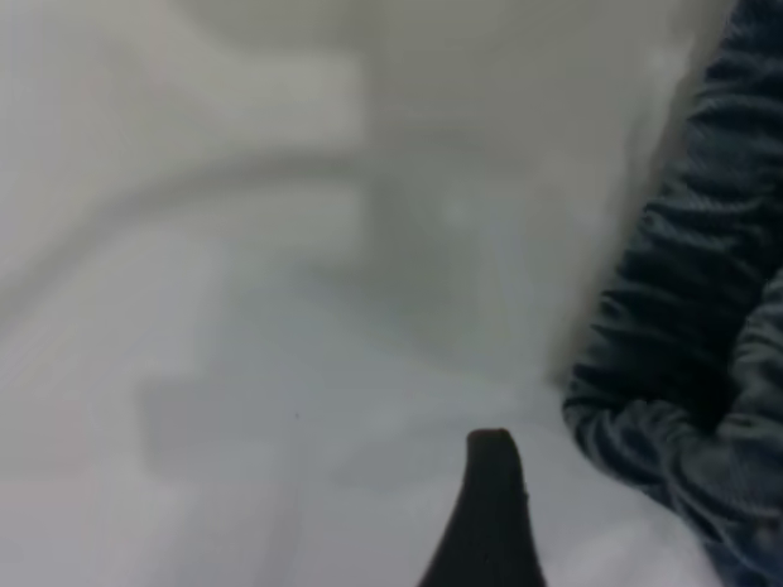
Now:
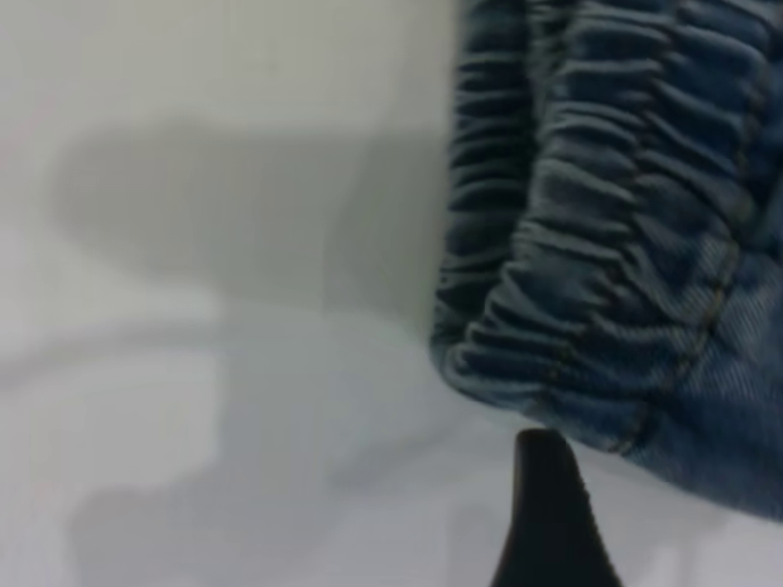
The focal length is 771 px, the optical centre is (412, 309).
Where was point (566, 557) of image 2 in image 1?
on the gripper
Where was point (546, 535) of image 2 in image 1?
on the gripper
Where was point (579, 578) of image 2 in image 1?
on the gripper
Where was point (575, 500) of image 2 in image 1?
on the gripper
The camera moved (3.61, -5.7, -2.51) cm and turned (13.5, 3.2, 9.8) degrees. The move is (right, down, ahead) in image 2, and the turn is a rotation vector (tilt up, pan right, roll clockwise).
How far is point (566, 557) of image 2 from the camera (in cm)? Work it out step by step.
In image 1: it moves with the camera, so can't triangulate
Depth by eye: about 8.9 cm
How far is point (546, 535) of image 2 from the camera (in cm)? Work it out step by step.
In image 1: it moves with the camera, so can't triangulate
Depth by eye: about 9.4 cm
